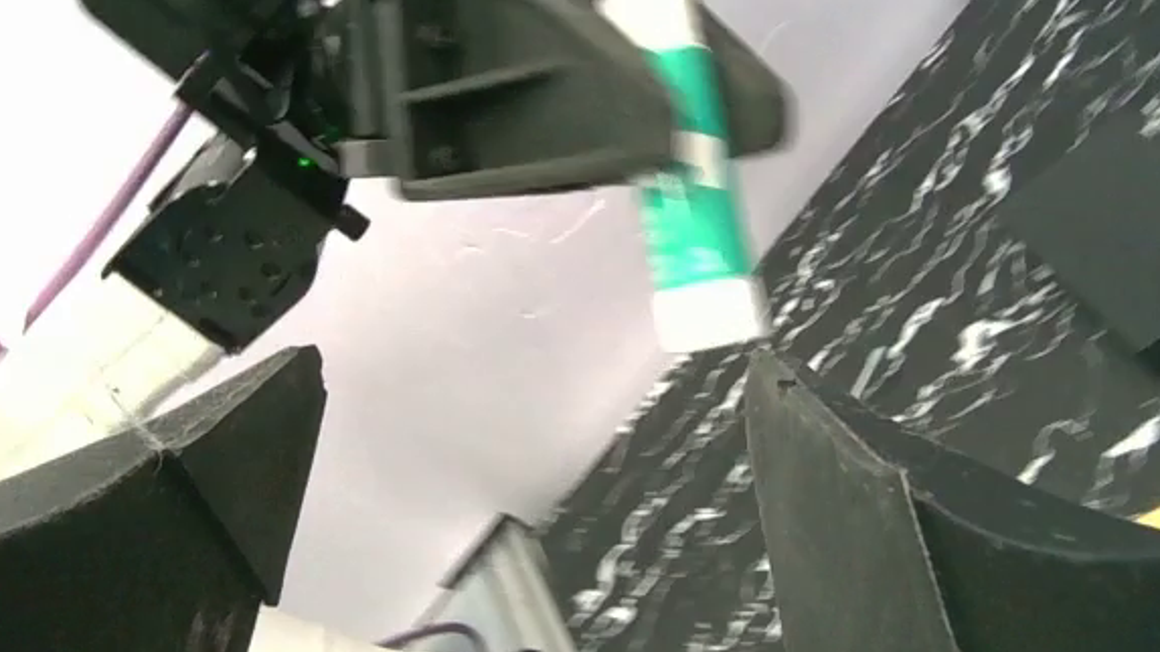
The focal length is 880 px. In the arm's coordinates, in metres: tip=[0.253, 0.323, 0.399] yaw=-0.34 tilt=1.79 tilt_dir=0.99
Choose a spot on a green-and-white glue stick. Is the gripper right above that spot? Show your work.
Green-and-white glue stick: at (713, 306)
Spot straight below the gripper: below the picture
Gap right in the picture ~ 0.022 m
Gap up in the picture ~ 0.021 m
Picture right, in the arm's axes = (cos(yaw), sin(yaw)) = (cos(-0.34), sin(-0.34)) = (0.943, -0.333)
Picture up, in the arm's axes = (-sin(yaw), cos(yaw)) = (0.333, 0.943)
Move = gap right * picture right + gap up * picture up = 0.022 * (0.943, -0.333) + 0.021 * (0.333, 0.943) = (0.028, 0.012) m
New position = tip + move = (0.253, 0.323) + (0.028, 0.012) = (0.281, 0.335) m
Length of the move = sqrt(0.028**2 + 0.012**2) = 0.030 m
Lined up (within 0.02 m)? 0.030 >= 0.02, so no
